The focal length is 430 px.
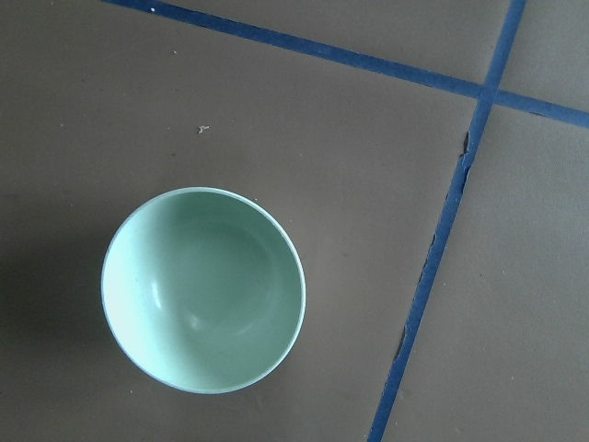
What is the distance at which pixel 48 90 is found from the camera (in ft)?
1.066

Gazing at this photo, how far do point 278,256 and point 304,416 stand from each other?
0.439 feet

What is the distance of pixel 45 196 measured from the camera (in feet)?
1.090

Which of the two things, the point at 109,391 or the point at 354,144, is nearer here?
the point at 354,144

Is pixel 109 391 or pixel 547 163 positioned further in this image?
pixel 109 391

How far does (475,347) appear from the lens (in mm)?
312

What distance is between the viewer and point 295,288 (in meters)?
0.278

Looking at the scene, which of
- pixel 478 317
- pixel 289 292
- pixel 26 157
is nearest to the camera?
pixel 289 292

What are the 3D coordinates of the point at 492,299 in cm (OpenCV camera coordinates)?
(14.3, 5.8, 30.8)

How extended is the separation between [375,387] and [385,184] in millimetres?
153

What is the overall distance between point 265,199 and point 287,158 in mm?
34

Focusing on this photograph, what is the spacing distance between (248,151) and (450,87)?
15.1 cm

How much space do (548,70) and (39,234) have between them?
39.5cm

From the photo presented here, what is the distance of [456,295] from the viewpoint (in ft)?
1.017

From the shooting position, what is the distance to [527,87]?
0.293 meters

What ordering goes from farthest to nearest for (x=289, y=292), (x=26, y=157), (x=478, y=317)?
(x=26, y=157)
(x=478, y=317)
(x=289, y=292)

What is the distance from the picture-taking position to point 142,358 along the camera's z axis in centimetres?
27.9

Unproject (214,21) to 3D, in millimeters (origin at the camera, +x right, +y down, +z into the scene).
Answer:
(-59, -144, 308)

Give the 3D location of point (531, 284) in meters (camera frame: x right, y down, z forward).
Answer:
(0.169, 0.046, 0.304)

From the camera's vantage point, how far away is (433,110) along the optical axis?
0.300 metres

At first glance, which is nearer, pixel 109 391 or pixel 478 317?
pixel 478 317

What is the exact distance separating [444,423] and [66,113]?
370mm

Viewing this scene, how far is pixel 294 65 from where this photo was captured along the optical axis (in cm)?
30.6
